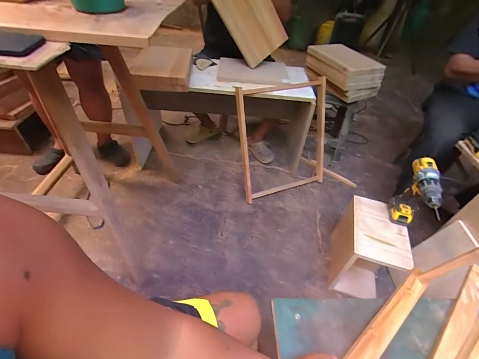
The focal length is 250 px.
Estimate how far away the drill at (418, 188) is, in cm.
85.6
